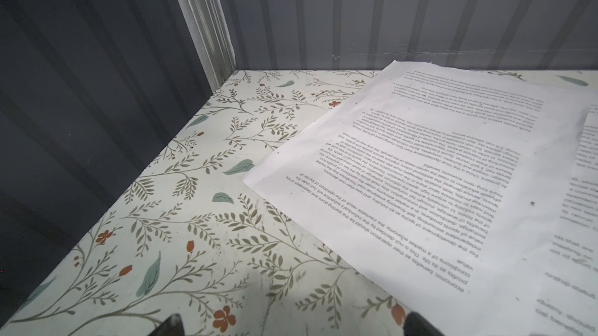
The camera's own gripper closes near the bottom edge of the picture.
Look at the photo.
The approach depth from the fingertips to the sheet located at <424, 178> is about 11.6cm.
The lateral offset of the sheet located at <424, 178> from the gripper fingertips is 11.5cm to the right.
